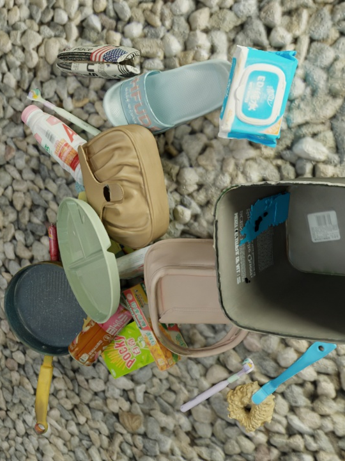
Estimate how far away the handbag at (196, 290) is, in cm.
96.8
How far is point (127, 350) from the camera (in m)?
1.121
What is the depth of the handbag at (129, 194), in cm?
98.6
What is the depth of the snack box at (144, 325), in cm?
106.1
